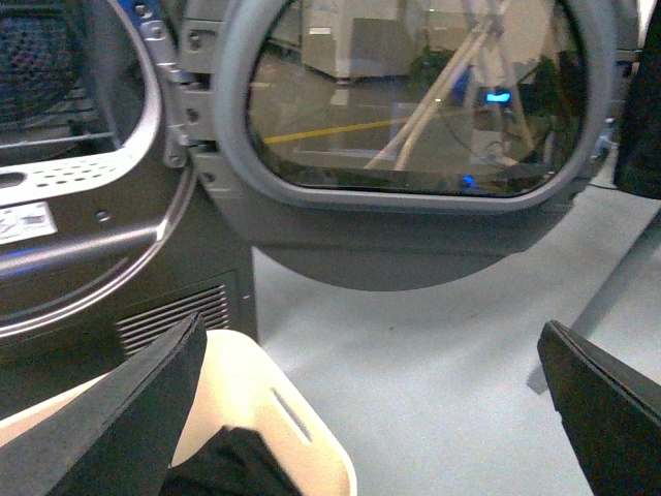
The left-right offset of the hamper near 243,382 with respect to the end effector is 4.6 in left.
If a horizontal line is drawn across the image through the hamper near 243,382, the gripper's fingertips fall above it.
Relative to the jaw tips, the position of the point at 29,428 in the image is lower.
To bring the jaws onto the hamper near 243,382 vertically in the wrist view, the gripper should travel 12.7 in down.
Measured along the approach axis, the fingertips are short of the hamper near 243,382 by 11.0 in.
